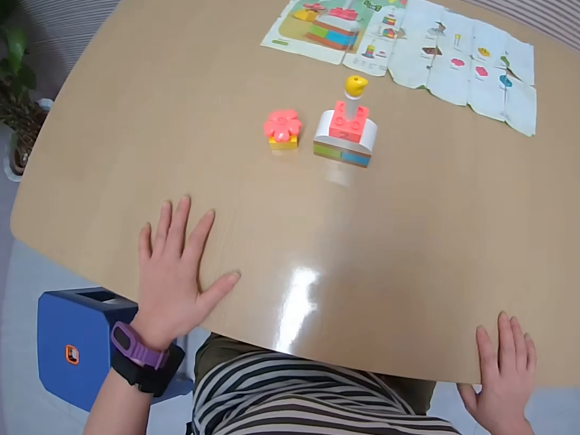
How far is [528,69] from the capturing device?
0.384 m

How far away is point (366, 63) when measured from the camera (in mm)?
402

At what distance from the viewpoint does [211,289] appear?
0.339 metres

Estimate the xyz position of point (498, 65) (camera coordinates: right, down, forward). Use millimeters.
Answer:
(306, -235, 388)

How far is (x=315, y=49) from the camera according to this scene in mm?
413

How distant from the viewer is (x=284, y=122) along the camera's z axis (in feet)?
1.146

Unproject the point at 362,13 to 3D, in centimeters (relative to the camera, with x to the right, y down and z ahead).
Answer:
(9.8, -30.8, 42.2)

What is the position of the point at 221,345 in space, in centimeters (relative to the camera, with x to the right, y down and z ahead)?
(-11.1, 19.5, 47.6)

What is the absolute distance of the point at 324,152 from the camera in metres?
0.358

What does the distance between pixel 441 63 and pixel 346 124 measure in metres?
0.223

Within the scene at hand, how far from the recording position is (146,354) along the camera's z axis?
284 mm

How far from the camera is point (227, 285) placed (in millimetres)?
344

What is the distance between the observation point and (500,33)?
0.401 m
